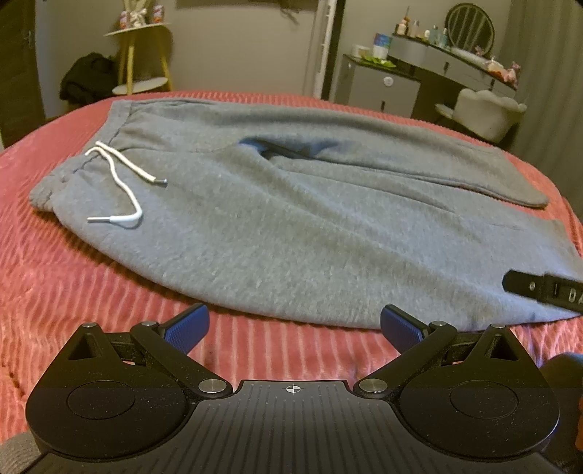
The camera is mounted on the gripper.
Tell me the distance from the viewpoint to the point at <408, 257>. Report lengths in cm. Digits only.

23.6

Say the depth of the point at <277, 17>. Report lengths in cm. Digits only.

146.0

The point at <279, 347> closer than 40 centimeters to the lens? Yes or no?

yes

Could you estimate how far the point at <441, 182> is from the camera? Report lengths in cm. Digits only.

38.9

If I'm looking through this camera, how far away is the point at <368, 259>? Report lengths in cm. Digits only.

23.2

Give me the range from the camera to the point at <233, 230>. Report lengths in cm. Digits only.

24.0

